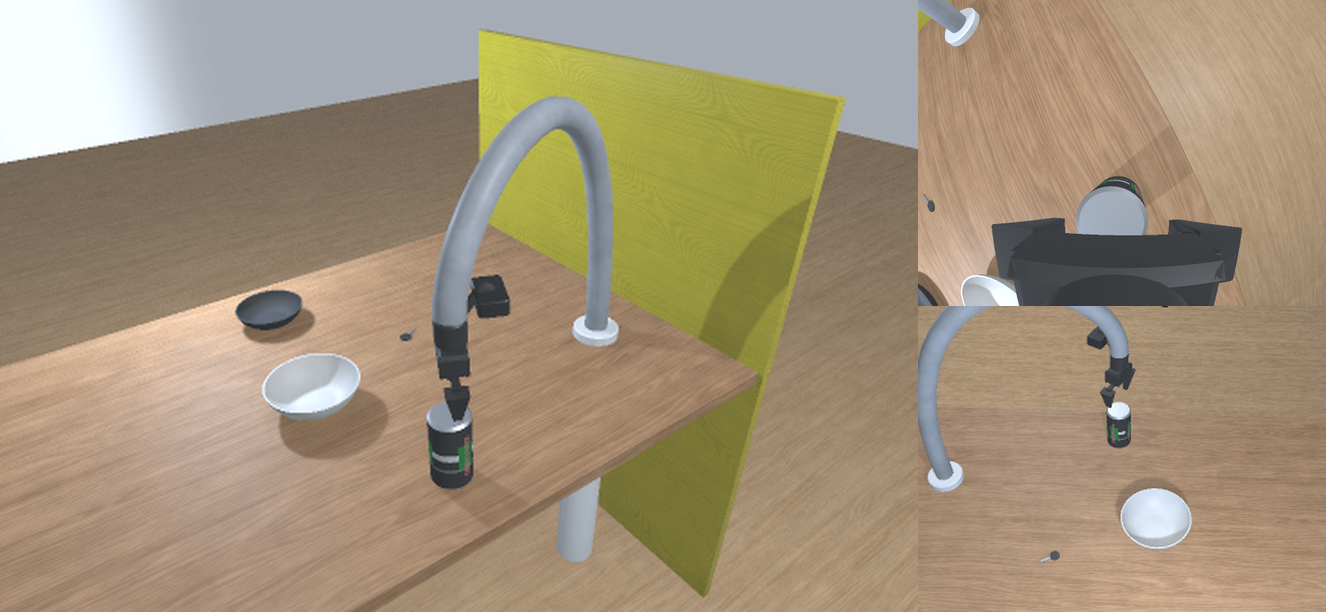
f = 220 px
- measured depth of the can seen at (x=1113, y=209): 18.5 cm.
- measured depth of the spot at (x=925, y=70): 32.9 cm.
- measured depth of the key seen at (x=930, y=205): 31.6 cm.
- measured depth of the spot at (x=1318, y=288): 88.7 cm.
